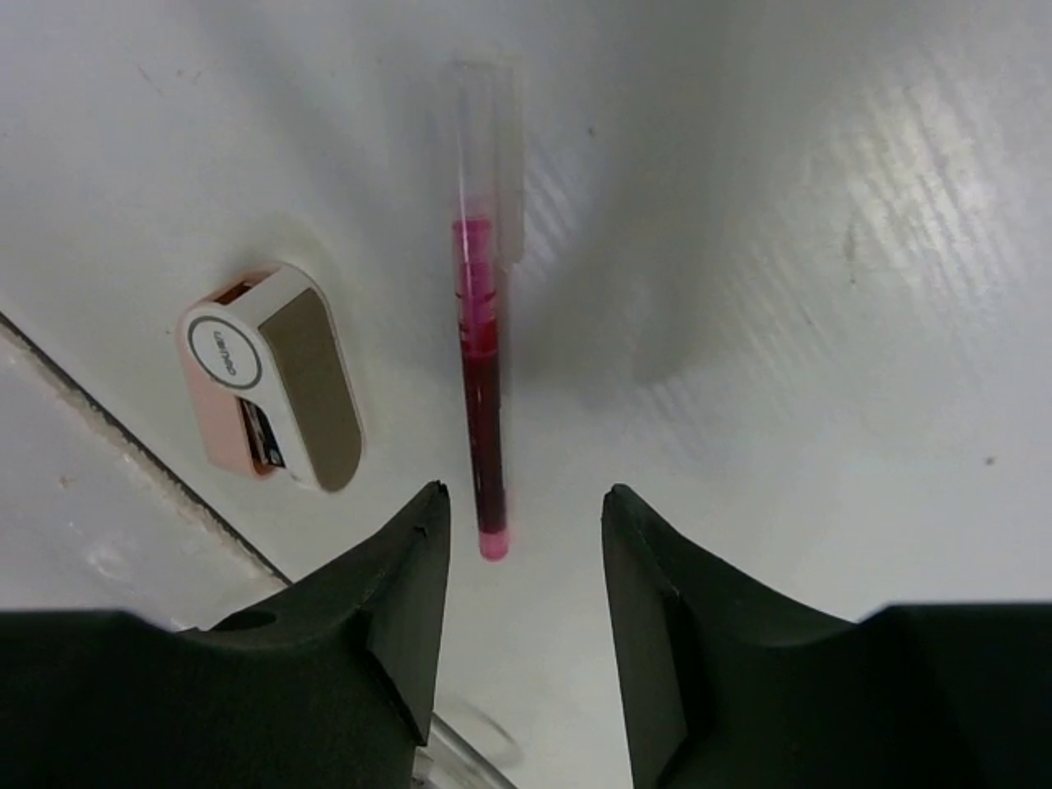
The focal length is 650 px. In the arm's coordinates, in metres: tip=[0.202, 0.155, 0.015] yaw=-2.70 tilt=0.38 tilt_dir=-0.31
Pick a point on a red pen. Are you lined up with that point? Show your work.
Red pen: at (477, 411)
Where the gripper would land: (560, 416)
Offset right in the image ≈ -0.020 m
Offset up in the image ≈ 0.002 m
Image right, in the arm's axes = (cos(yaw), sin(yaw)) = (cos(-2.70), sin(-2.70)) = (-0.904, -0.427)
Image up, in the arm's axes = (-sin(yaw), cos(yaw)) = (0.427, -0.904)
Move = offset right × image right + offset up × image up = -0.020 × (-0.904, -0.427) + 0.002 × (0.427, -0.904) = (0.019, 0.007) m
Goal = tip + move = (0.202, 0.155) + (0.019, 0.007) = (0.221, 0.162) m
Distance to move = √(0.019² + 0.007²) = 0.02025 m
Lined up (within 0.02 m)? 0.02025 ≥ 0.02, so no
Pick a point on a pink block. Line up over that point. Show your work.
Pink block: at (272, 403)
Where the gripper would land: (560, 416)
Offset right in the image ≈ -0.069 m
Offset up in the image ≈ 0.008 m
Image right, in the arm's axes = (cos(yaw), sin(yaw)) = (cos(-2.70), sin(-2.70)) = (-0.904, -0.427)
Image up, in the arm's axes = (-sin(yaw), cos(yaw)) = (0.427, -0.904)
Move = offset right × image right + offset up × image up = -0.069 × (-0.904, -0.427) + 0.008 × (0.427, -0.904) = (0.066, 0.022) m
Goal = tip + move = (0.202, 0.155) + (0.066, 0.022) = (0.268, 0.177) m
Distance to move = √(0.066² + 0.022²) = 0.070 m
Lined up before moving (within 0.02 m)? 0.070 ≥ 0.02, so no
